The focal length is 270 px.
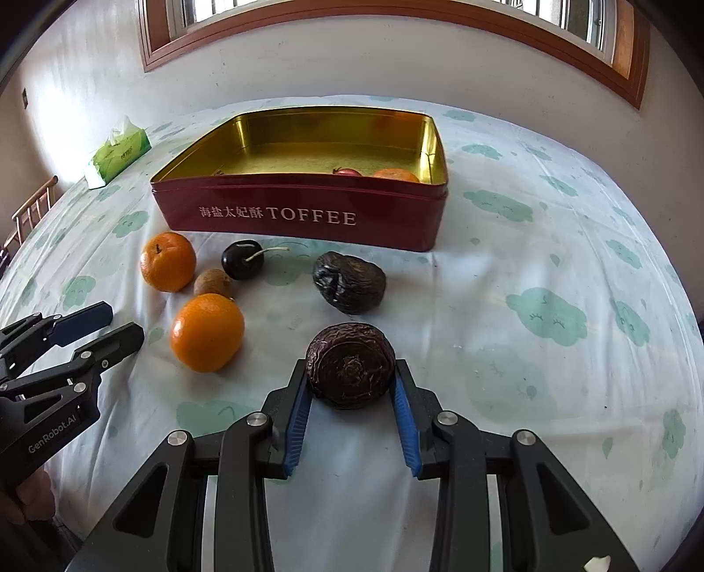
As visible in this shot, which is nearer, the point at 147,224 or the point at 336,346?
the point at 336,346

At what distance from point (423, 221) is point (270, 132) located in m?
0.250

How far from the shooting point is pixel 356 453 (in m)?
0.105

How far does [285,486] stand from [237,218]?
0.173 m

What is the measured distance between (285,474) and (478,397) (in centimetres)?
9.9

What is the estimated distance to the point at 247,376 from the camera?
12.7cm

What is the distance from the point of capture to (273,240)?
7.35 inches

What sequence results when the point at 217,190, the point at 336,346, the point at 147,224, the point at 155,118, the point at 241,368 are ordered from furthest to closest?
the point at 155,118, the point at 147,224, the point at 217,190, the point at 241,368, the point at 336,346

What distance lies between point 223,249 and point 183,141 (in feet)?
1.238

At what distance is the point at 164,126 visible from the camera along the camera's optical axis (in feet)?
1.618

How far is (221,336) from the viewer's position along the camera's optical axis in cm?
11.1

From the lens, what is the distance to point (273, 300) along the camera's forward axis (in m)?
0.155

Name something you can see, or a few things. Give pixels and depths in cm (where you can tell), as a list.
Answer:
- wrinkled passion fruit (349, 283): 12.7 cm
- wooden chair (31, 216)
- red TOFFEE tin (304, 216): 17.1 cm
- green tissue pack (118, 152)
- small red fruit (347, 172)

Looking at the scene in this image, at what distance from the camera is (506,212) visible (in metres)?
0.210

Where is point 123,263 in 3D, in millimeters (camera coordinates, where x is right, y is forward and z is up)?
(-206, 180, 32)

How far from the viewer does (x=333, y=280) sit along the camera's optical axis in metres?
0.128

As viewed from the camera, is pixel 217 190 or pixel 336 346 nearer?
pixel 336 346

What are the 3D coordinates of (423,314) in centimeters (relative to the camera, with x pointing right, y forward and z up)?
(4.0, 14.7, -0.9)
